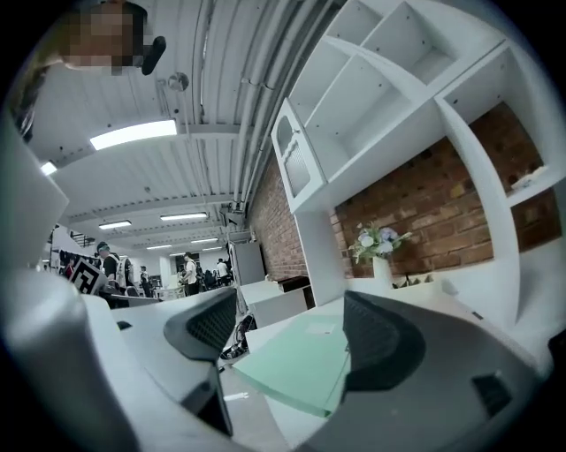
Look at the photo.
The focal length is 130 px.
Operator: How far away from the viewer does the vase located at 380,257 sit? Reply in plain English.
Robot: The depth is 44.4 cm.
Operator: How far away from the viewer does the spot at pixel 244,215 sit? Reply in plain English.
Robot: The depth is 387.1 cm.
Operator: How far away from the viewer does the spot at pixel 348,156 sit? Reply in plain English.
Robot: The depth is 59.9 cm.
Operator: How far away from the viewer does the spot at pixel 404,164 sit? Reply in plain English.
Robot: The depth is 42.5 cm.
Operator: How far away from the viewer does the spot at pixel 355,244 sit? Reply in plain English.
Robot: The depth is 46.3 cm.
